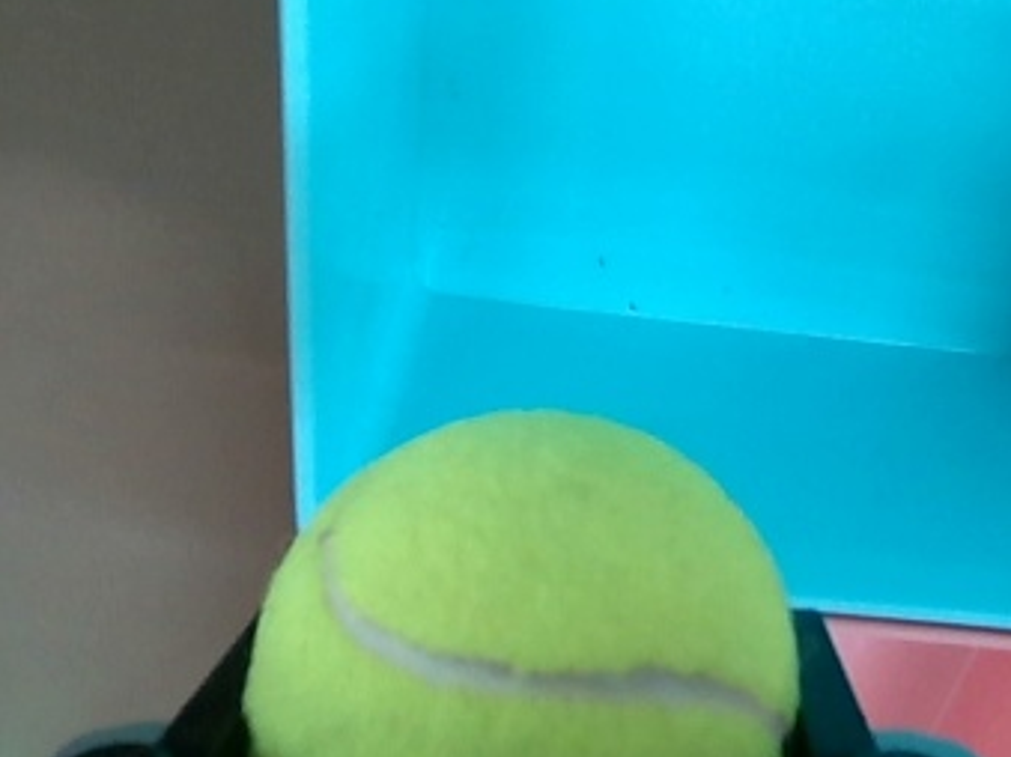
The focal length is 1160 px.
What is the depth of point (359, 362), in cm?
28.6
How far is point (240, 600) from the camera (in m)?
0.434
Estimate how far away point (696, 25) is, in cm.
31.0
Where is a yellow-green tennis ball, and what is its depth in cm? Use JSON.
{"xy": [520, 683], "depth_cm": 11.7}
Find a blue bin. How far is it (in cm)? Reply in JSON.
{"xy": [931, 7], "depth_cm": 30.7}
